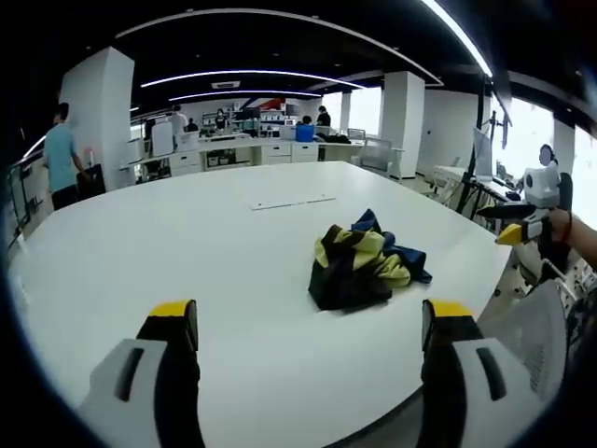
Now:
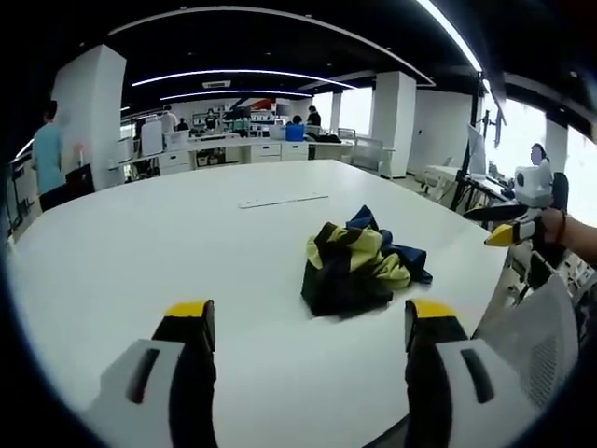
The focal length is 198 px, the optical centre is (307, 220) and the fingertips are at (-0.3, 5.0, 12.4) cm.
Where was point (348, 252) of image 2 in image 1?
[352, 252]
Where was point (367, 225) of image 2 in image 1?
[370, 227]
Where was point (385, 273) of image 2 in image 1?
[386, 272]
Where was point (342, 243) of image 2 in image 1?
[347, 244]
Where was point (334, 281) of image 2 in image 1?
[338, 279]
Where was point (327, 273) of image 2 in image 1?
[332, 272]
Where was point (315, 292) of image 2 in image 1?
[321, 290]
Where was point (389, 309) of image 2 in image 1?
[389, 306]
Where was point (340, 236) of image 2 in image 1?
[345, 238]
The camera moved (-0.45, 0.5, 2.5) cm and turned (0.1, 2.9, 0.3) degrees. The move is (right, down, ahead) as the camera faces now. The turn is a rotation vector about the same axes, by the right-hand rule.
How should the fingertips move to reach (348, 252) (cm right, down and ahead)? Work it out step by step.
In image 1: (352, 252)
Lens distortion: small
With the camera's turn undone = (352, 252) rotated by (-0.1, -2.9, -0.3) degrees = (342, 252)
Disparity in x = 342 - 348 = -6 px, too small to triangulate
Estimated depth ≈ 30.2 cm
Right of the camera ≈ 6.4 cm
Down from the camera ≈ 5.0 cm
Offset = (right, down, depth) - fingertips = (6.4, 5.0, 30.2) - (-0.3, 5.0, 12.4) = (6.7, 0.0, 17.8) cm
Is that point where the fingertips would close? no
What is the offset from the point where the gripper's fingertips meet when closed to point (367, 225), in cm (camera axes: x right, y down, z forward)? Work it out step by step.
In image 1: (370, 227)
Lens distortion: small
With the camera's turn undone = (370, 227) rotated by (-0.1, -2.9, -0.3) degrees = (359, 227)
Disparity in x = 359 - 367 = -8 px, too small to triangulate
Estimated depth ≈ 32.8 cm
Right of the camera ≈ 10.2 cm
Down from the camera ≈ 0.9 cm
Offset = (right, down, depth) - fingertips = (10.2, 0.9, 32.8) - (-0.3, 5.0, 12.4) = (10.5, -4.1, 20.4) cm
Is that point where the fingertips would close? no
